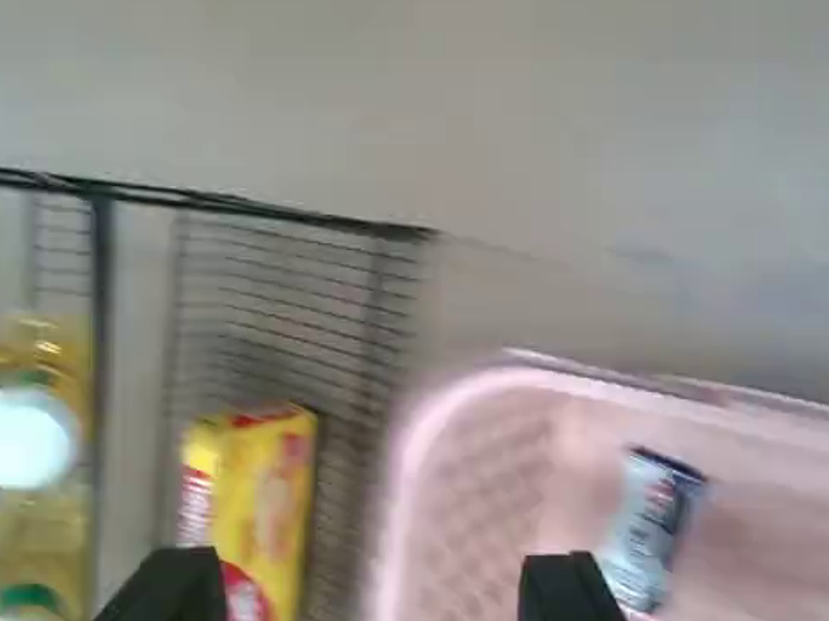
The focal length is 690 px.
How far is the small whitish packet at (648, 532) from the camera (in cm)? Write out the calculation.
Actual span ≈ 3.8 cm
Edges: (613, 520), (678, 544)
Span in the image = √((678 - 613)² + (544 - 520)²) = 69 px
Depth = focal length × actual span / span in the image = 690 × 3.8 / 69 = 38.0 cm
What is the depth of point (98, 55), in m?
0.607
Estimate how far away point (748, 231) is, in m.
0.378
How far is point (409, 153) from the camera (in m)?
0.471
